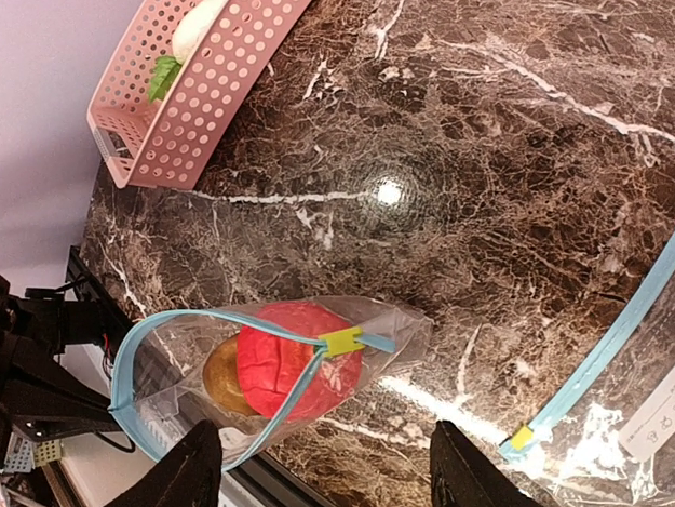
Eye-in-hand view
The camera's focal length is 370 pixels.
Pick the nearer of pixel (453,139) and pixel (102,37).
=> Pixel (453,139)
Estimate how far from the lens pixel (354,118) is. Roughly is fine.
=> 27 centimetres
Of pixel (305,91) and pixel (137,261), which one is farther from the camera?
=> Pixel (137,261)
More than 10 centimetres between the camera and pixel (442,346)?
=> Yep
